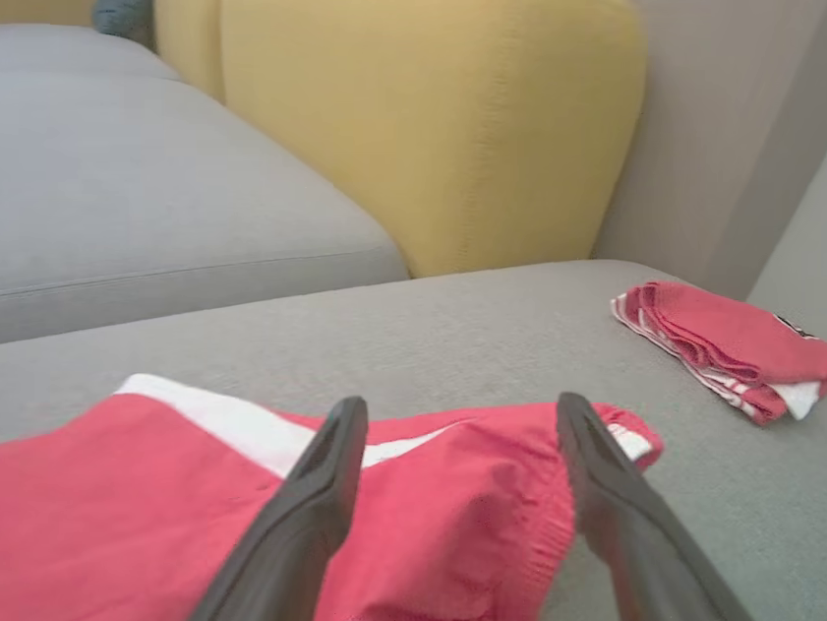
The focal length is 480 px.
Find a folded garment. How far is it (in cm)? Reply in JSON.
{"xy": [735, 341], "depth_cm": 41.6}
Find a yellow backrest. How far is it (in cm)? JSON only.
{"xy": [440, 122], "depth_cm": 60.7}
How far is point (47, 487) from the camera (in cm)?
17.7
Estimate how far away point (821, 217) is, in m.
0.767
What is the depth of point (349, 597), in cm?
15.1
